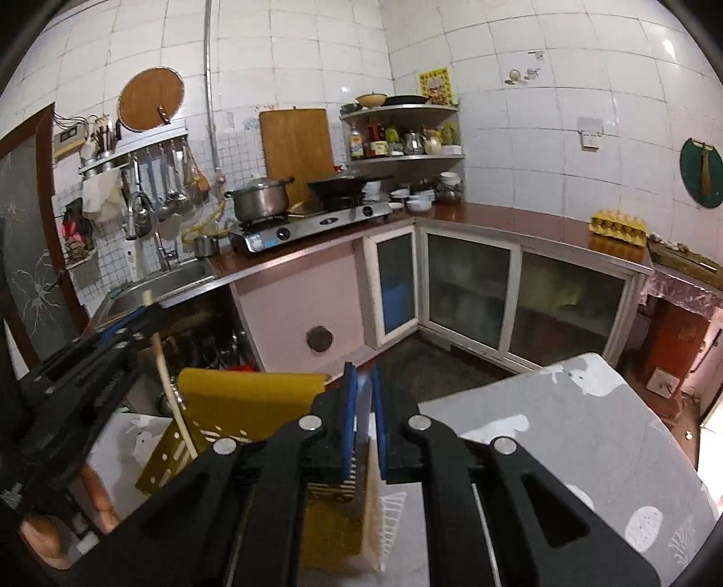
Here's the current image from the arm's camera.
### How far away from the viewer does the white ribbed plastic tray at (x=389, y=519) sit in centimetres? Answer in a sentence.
That's 19 centimeters.

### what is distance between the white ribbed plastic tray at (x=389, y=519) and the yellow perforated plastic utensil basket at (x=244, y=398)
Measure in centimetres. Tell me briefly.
Around 17 centimeters, point to point.

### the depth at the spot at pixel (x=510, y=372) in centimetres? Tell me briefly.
Estimated at 119 centimeters.

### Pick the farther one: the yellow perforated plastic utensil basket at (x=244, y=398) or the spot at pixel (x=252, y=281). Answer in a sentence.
The spot at pixel (x=252, y=281) sits farther back.

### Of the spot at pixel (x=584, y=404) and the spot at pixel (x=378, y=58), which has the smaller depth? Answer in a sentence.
It's the spot at pixel (x=584, y=404).

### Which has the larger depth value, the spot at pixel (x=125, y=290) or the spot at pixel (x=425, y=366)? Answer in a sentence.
The spot at pixel (x=425, y=366) is farther.

